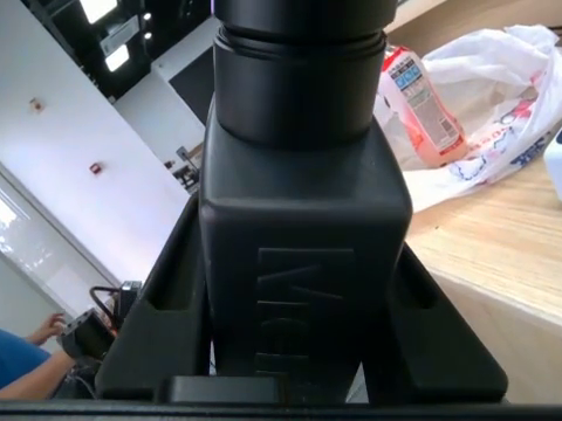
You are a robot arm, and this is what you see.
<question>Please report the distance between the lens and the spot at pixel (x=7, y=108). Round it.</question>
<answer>About 283 cm.</answer>
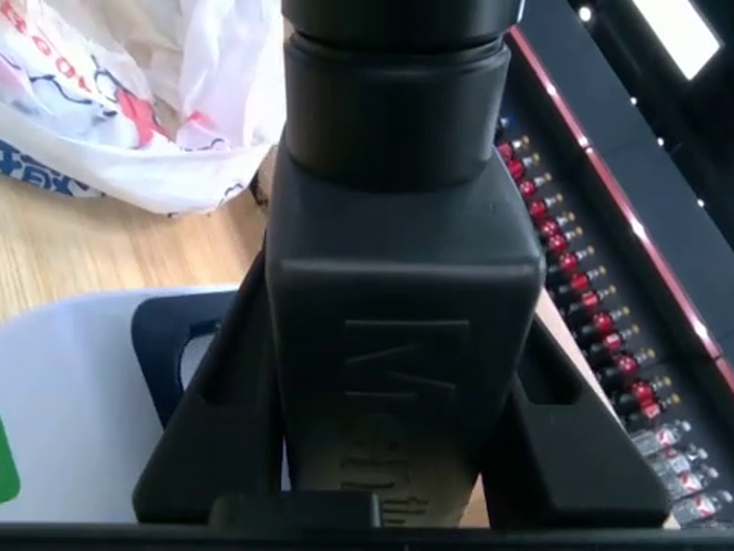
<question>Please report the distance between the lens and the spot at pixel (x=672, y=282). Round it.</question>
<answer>About 206 cm.</answer>
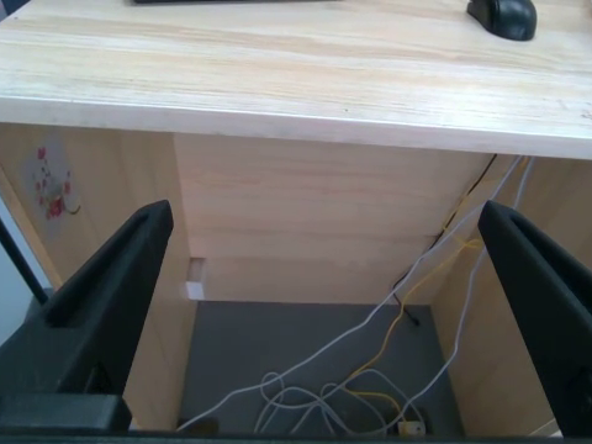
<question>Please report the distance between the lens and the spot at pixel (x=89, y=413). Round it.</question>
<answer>About 6 cm.</answer>
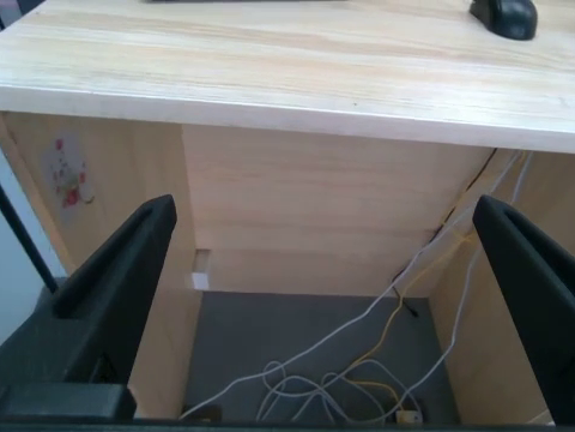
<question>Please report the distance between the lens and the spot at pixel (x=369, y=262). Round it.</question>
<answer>About 112 cm.</answer>
